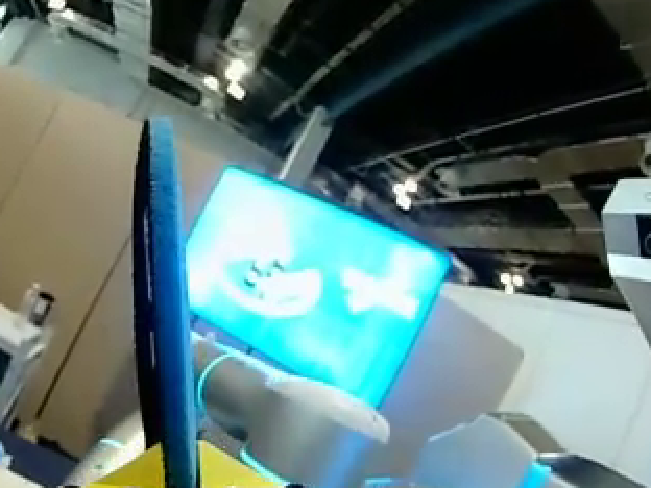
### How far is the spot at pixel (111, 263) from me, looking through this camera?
2056 mm

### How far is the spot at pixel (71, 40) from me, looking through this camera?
6653 mm

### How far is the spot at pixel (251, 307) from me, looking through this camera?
1727 mm

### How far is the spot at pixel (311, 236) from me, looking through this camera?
1736 mm

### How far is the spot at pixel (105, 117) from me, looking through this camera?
2125 mm

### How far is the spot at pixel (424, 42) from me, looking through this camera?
4523 mm

